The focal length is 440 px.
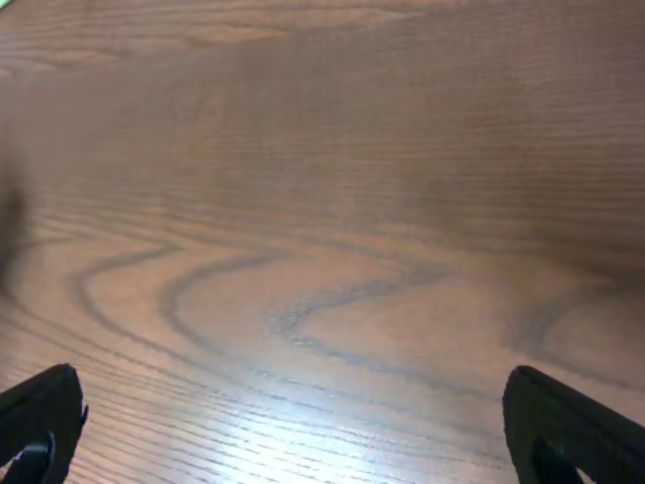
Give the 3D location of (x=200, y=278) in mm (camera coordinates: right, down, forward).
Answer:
(-88, 27, 309)

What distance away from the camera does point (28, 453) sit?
80 millimetres

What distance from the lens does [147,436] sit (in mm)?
290

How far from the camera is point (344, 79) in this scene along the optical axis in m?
0.31

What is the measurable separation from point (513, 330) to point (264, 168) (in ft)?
0.63

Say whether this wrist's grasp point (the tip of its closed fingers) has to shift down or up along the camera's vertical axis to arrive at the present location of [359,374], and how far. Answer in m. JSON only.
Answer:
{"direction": "down", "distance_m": 0.043}

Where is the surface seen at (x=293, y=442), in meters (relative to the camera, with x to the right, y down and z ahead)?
(-0.018, 0.120, 0.260)

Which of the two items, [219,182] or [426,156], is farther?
[219,182]

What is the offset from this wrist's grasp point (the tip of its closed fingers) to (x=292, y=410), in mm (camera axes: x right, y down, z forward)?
(-11, 68, 170)

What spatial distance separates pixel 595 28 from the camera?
0.875 ft

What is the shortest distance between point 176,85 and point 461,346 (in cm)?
30.3

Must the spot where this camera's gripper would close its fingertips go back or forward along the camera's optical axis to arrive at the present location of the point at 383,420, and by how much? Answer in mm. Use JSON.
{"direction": "forward", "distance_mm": 153}

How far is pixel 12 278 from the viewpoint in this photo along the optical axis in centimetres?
37.2

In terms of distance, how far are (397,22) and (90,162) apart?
282mm

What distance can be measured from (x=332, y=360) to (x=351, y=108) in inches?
6.71

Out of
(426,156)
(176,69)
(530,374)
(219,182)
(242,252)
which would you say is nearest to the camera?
(530,374)

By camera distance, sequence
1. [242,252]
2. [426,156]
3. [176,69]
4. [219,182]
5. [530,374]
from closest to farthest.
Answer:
[530,374] < [426,156] < [242,252] < [219,182] < [176,69]

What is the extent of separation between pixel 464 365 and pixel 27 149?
17.28 inches

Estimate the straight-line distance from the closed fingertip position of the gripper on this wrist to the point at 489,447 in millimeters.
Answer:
178

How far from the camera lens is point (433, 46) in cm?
29.7

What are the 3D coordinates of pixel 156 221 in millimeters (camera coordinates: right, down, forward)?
(-132, -16, 336)

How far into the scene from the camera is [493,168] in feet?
0.87

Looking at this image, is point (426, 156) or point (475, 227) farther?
point (426, 156)

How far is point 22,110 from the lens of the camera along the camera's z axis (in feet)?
1.41

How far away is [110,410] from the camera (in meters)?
0.30

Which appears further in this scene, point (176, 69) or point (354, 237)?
point (176, 69)

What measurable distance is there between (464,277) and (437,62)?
0.473ft
